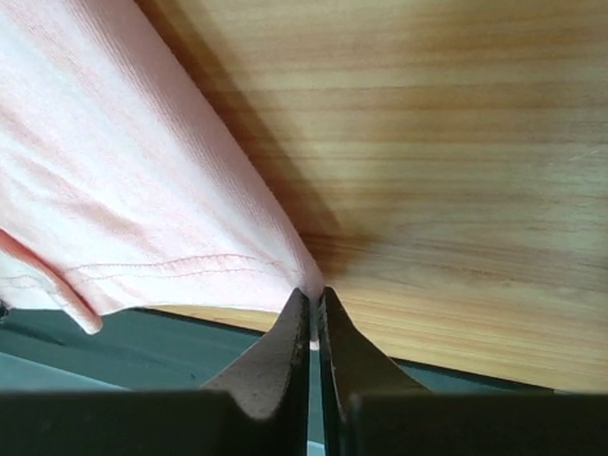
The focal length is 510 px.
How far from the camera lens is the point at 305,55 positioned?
0.313 ft

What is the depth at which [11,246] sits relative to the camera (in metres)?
0.20

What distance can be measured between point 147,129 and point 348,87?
0.153 ft

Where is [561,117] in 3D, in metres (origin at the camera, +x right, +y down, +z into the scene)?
(0.045, -0.019, 0.086)

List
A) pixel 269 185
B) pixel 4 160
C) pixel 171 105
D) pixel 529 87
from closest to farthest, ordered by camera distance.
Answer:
1. pixel 529 87
2. pixel 171 105
3. pixel 269 185
4. pixel 4 160

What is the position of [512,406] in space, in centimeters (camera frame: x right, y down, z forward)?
(1.4, 1.2, 3.3)

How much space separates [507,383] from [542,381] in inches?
0.46

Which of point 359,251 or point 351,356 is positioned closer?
point 351,356

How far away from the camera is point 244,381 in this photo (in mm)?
80

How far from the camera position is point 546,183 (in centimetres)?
9.8

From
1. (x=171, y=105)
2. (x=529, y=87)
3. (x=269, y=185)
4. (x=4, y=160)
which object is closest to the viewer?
(x=529, y=87)

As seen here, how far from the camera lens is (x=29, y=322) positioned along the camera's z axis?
1.033 feet

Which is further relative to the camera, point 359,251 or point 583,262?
point 359,251

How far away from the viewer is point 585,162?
0.09m

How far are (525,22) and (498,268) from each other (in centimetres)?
6.5

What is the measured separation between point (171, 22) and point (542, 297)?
0.353 ft

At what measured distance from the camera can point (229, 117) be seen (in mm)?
116

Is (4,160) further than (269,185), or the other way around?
(4,160)

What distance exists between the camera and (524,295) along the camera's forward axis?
0.423 ft

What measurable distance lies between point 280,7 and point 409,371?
13.9 centimetres

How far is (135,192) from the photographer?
14.2cm

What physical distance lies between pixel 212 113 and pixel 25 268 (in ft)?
0.47

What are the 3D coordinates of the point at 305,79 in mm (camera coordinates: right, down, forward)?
(0, -29, 100)
